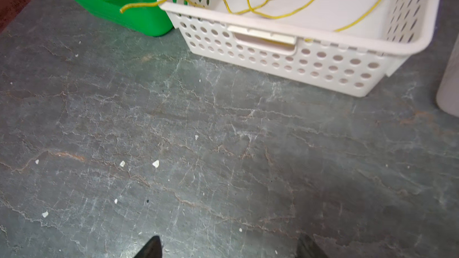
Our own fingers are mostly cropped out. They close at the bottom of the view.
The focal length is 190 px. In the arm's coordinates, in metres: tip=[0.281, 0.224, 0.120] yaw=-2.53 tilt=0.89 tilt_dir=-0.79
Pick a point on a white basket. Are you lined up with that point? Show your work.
White basket: pixel (281, 62)
Where the gripper would land if it went straight down: (249, 239)
Offset right in the image ≈ 0.048 m
Offset up in the image ≈ 0.171 m
Image right, in the arm's axes = (cos(yaw), sin(yaw)) = (cos(-2.53), sin(-2.53)) = (-0.819, -0.574)
Image up, in the arm's axes = (-sin(yaw), cos(yaw)) = (0.574, -0.819)
Move = offset right · image right + offset up · image up = 0.048 · (-0.819, -0.574) + 0.171 · (0.574, -0.819) = (0.059, -0.168) m
Target = tip + move = (0.281, 0.224) + (0.059, -0.168) = (0.340, 0.056) m
Length of the move = √(0.059² + (-0.168)²) = 0.178 m
Lined up (within 0.02 m)? 0.178 ≥ 0.02, so no
